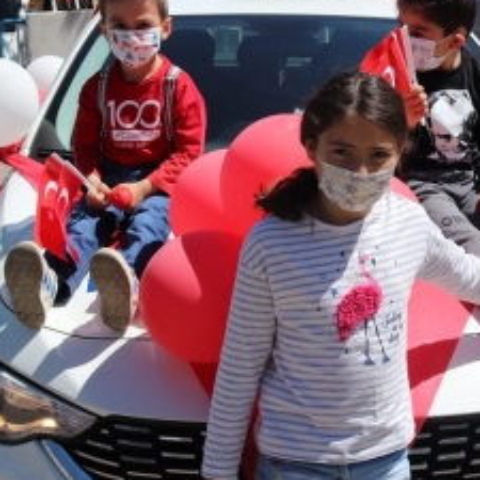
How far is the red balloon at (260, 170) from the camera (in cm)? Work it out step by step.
Opposite edges: (301, 118), (222, 202)
Actual span ≈ 27.2 cm
Span in pixels = sqrt((301 - 222)^2 + (202 - 118)^2) = 115 px
Focal length ≈ 1130 px
Distance = focal length * actual span / span in pixels = 1130 * 27.2 / 115 = 267.3 cm
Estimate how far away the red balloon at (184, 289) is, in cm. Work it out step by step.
Opposite edges: (193, 231), (193, 364)
Actual span ≈ 28.7 cm
Span in pixels = 364 - 231 = 133 px
Distance = focal length * actual span / span in pixels = 1130 * 28.7 / 133 = 243.8 cm
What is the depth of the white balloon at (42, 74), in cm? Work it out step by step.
Opposite edges: (63, 59), (39, 99)
Actual span ≈ 19.0 cm
Span in pixels = sqrt((63 - 39)^2 + (99 - 59)^2) = 47 px
Distance = focal length * actual span / span in pixels = 1130 * 19.0 / 47 = 456.8 cm
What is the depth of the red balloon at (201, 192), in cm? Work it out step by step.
Opposite edges: (206, 152), (207, 230)
Actual span ≈ 19.2 cm
Span in pixels = sqrt((207 - 206)^2 + (230 - 152)^2) = 78 px
Distance = focal length * actual span / span in pixels = 1130 * 19.2 / 78 = 278.2 cm
